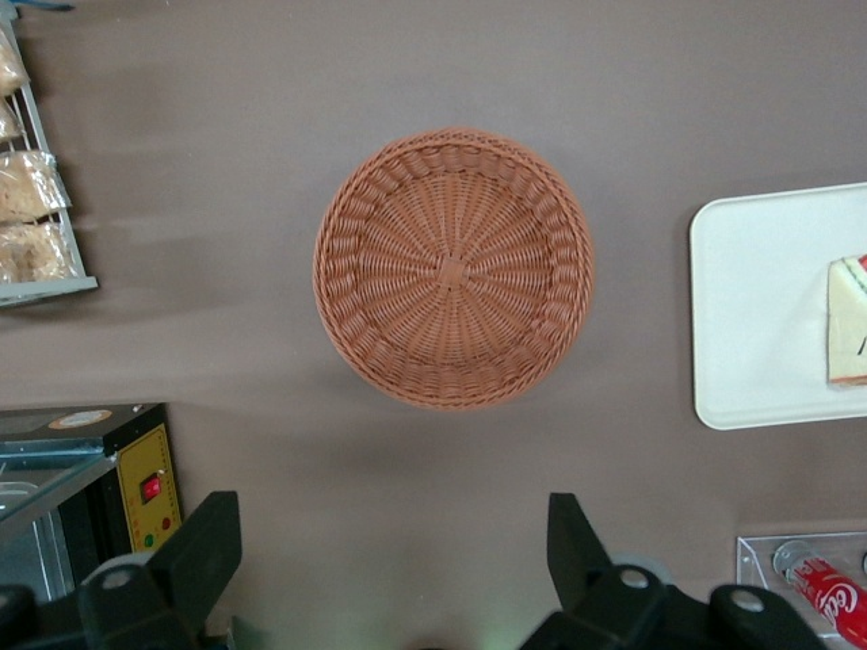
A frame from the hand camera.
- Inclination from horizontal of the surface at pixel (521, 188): 56 degrees
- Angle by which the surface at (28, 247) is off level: 11 degrees
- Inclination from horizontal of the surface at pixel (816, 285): 0 degrees
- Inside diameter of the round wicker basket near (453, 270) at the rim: 10.6 inches
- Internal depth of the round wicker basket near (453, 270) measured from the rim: 1.9 inches
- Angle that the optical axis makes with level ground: 81 degrees
